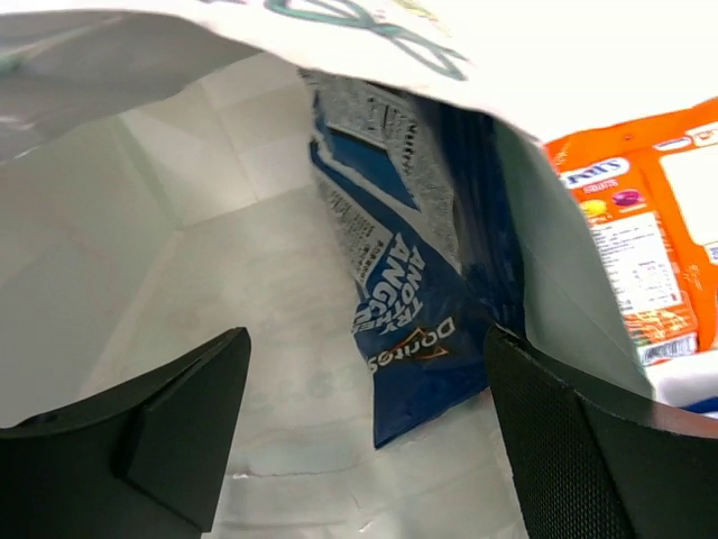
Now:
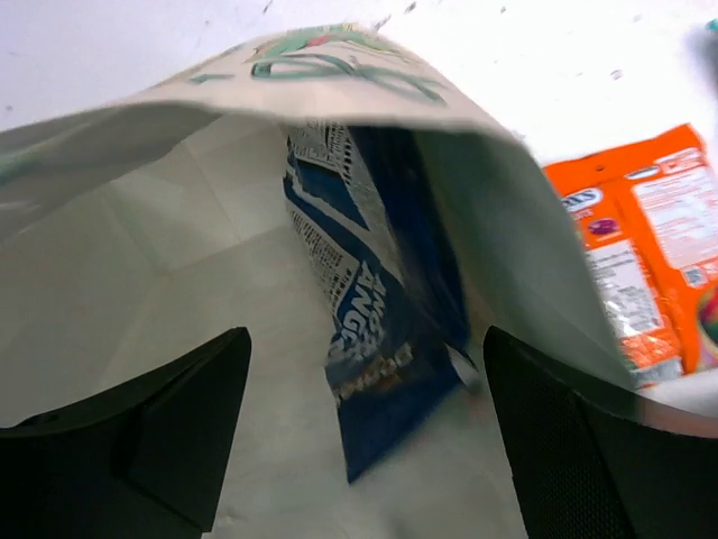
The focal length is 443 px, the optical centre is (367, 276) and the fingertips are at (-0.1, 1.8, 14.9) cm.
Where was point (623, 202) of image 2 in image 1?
[649, 173]
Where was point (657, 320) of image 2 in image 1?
[676, 296]
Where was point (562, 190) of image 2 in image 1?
[587, 159]
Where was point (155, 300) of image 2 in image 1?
[173, 256]
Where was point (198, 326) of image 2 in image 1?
[215, 286]
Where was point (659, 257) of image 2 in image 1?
[682, 232]
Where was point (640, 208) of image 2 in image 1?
[667, 180]
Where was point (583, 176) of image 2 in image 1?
[610, 145]
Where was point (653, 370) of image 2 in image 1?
[667, 345]
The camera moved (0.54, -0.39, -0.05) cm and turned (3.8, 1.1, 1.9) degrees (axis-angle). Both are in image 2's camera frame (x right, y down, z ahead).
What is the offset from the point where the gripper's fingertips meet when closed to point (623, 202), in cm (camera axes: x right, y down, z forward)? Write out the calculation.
Same point in image 1: (649, 173)
Lens distortion: small
Without the rotation = (649, 173) rotated by (-3.8, -1.1, -1.9) degrees = (630, 196)
Shift in x = 630 − 623 = 7 px, too small to triangulate
Depth ≈ 29.8 cm
Right of the camera ≈ 17.4 cm
Down from the camera ≈ -5.0 cm
From the fingertips = (right, down, depth) − fingertips = (17.4, -5.0, 29.8) − (-0.1, 1.8, 14.9) = (17.5, -6.8, 14.9) cm
Between the fingers? no
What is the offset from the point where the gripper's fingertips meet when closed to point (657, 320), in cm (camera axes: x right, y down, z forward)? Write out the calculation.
Same point in image 1: (676, 296)
Lens distortion: small, but the point shifts too little to triangulate reliably
Depth ≈ 27.9 cm
Right of the camera ≈ 18.5 cm
Down from the camera ≈ 2.8 cm
From the fingertips = (right, down, depth) − fingertips = (18.5, 2.8, 27.9) − (-0.1, 1.8, 14.9) = (18.6, 1.0, 13.0) cm
Between the fingers? no
